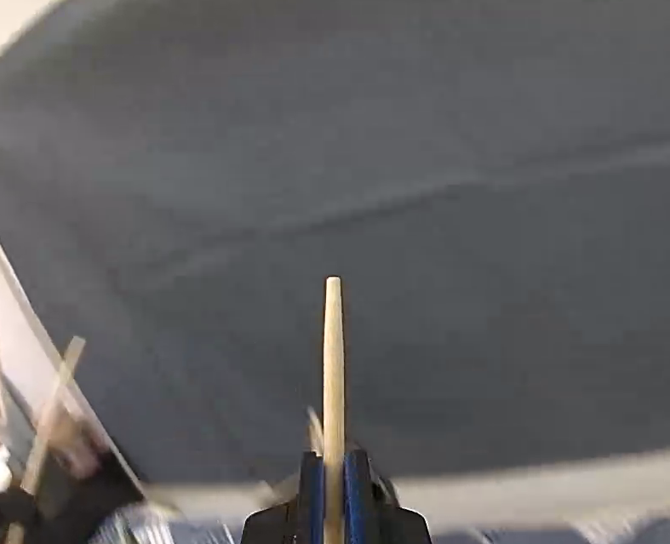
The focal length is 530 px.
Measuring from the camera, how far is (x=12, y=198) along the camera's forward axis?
1.798 feet

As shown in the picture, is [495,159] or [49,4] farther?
[49,4]

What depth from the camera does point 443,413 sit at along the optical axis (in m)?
0.487

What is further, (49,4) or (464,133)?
(49,4)

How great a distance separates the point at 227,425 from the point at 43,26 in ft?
1.622

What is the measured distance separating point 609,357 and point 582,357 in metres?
0.026

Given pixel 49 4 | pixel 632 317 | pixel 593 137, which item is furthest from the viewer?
pixel 49 4

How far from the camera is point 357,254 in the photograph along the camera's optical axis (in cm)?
44.4

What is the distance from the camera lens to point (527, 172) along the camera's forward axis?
375 mm

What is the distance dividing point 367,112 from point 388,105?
18 mm

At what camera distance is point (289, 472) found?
59.3 centimetres

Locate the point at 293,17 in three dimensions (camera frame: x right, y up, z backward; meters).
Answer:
(-0.031, 0.201, -0.378)

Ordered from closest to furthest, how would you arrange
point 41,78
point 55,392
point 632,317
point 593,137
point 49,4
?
point 593,137 → point 632,317 → point 49,4 → point 41,78 → point 55,392

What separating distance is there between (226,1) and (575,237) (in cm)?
33.6

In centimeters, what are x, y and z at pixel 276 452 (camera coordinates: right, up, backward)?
(-6.8, -20.8, -58.1)

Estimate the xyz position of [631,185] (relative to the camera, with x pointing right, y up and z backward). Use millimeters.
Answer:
(224, 72, -351)

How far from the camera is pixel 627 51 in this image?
1.030ft

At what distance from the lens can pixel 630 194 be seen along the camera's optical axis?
354mm

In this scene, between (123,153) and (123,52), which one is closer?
(123,52)

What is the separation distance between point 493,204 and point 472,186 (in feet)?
0.072

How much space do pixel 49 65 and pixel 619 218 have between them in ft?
1.794

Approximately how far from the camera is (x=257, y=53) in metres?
0.399

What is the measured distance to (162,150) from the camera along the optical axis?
0.460m
